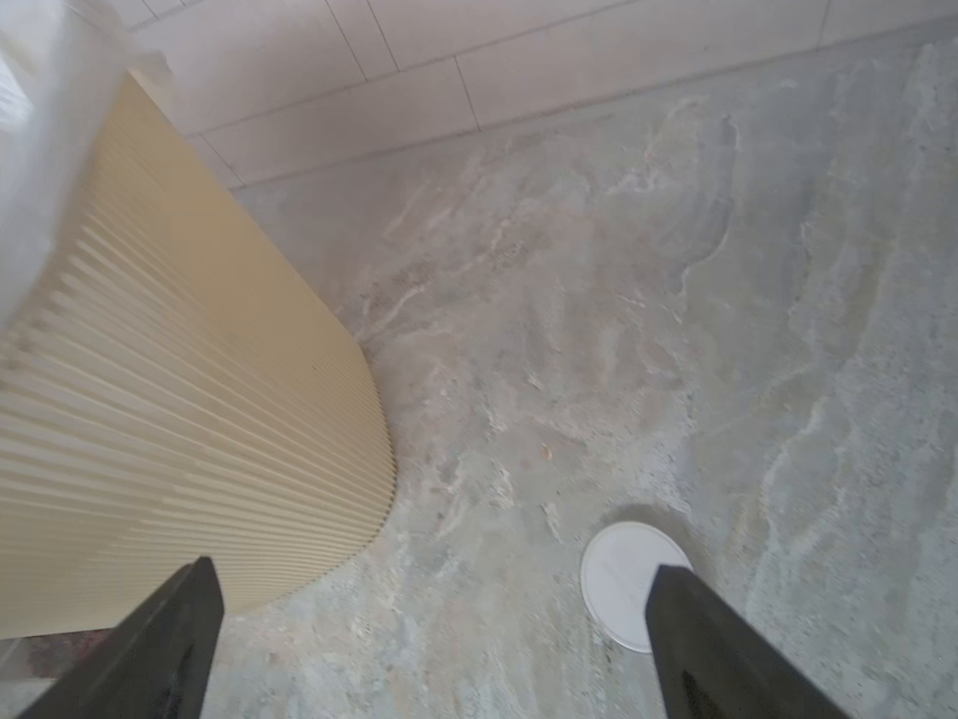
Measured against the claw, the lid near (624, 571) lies right.
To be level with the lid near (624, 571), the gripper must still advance 0.14 m.
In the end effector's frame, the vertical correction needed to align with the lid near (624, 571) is 0.18 m down.
